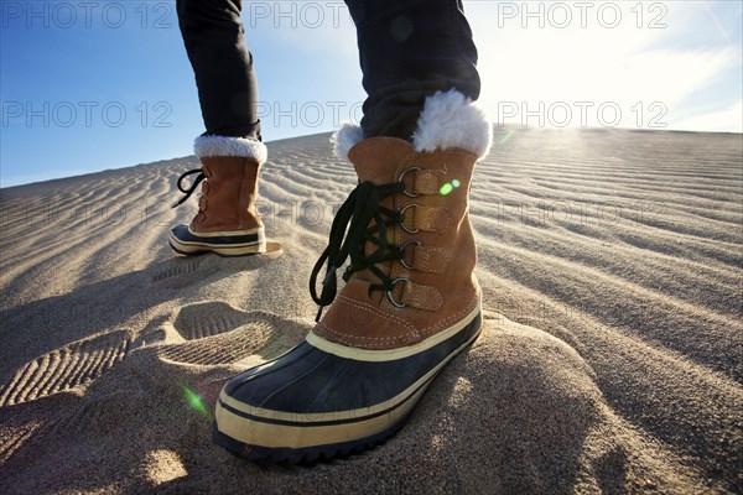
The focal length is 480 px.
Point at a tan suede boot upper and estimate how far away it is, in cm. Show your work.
Pixel: (422, 246)
Edge pixels: (390, 348), (432, 152)
Apparent span = sqrt((432 - 390)^2 + (348 - 152)^2) = 200 px
Physical span ≈ 18.8 cm
Distance = focal length * physical span / apparent span = 480 * 18.8 / 200 = 45.1 cm
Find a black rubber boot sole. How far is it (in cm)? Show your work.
Pixel: (327, 400)
Edge pixels: (213, 434), (476, 338)
Apparent span = sqrt((476 - 213)^2 + (434 - 338)^2) = 280 px
Physical span ≈ 22.1 cm
Distance = focal length * physical span / apparent span = 480 * 22.1 / 280 = 37.9 cm
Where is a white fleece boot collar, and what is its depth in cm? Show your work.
Pixel: (435, 126)
Edge pixels: (331, 139), (489, 121)
Apparent span = sqrt((489 - 331)^2 + (139 - 121)^2) = 159 px
Physical span ≈ 14.7 cm
Distance = focal length * physical span / apparent span = 480 * 14.7 / 159 = 44.4 cm
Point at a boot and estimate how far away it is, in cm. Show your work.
Pixel: (374, 300)
Edge pixels: (289, 459), (474, 110)
Apparent span = sqrt((474 - 289)^2 + (459 - 110)^2) = 395 px
Physical span ≈ 36.2 cm
Distance = focal length * physical span / apparent span = 480 * 36.2 / 395 = 44.0 cm
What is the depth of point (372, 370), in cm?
40.2
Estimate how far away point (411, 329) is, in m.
0.432
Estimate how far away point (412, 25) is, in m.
0.432
